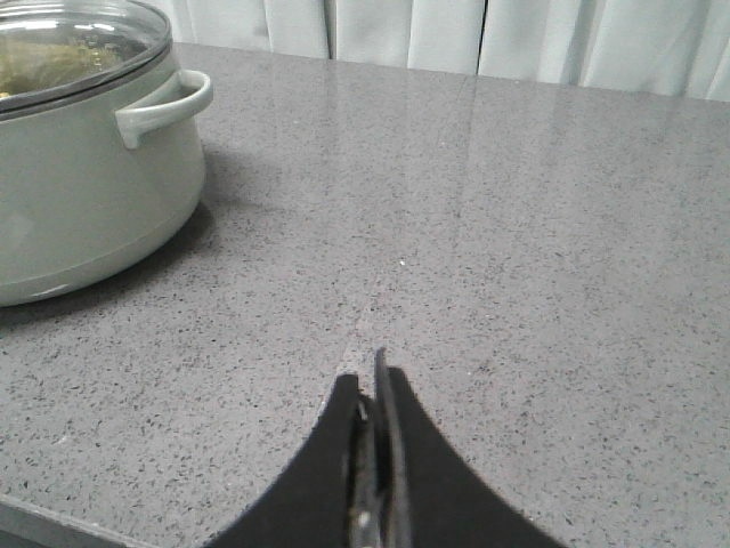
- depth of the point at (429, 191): 49.5 centimeters
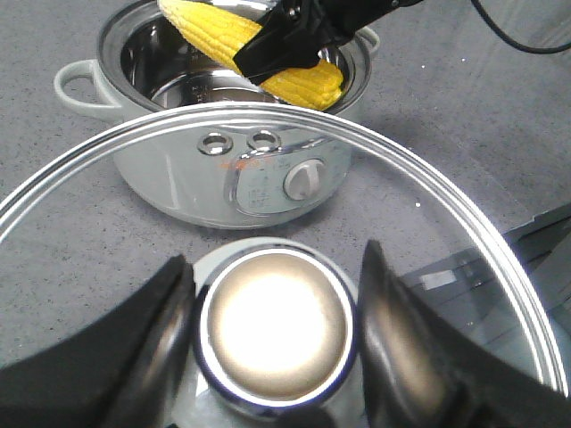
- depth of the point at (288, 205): 37.2 centimeters
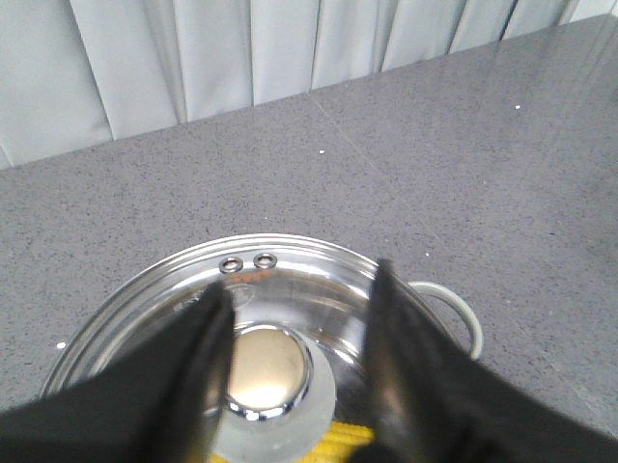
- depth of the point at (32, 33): 46.6 centimeters
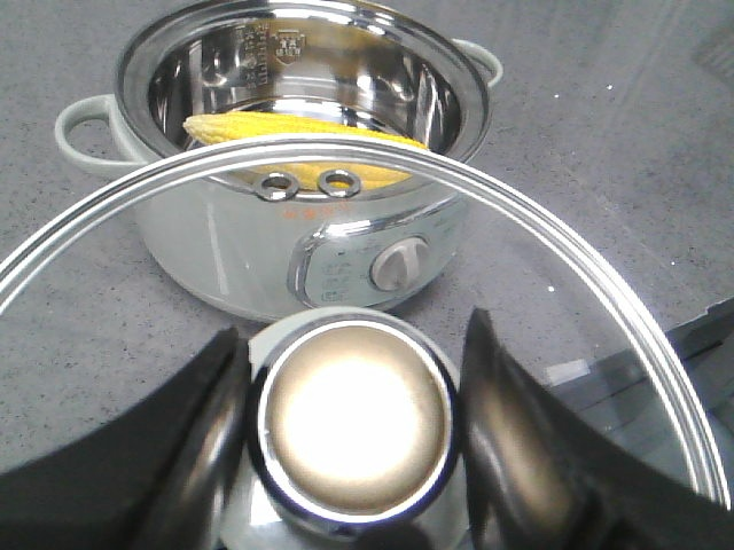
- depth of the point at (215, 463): 9.2 centimeters
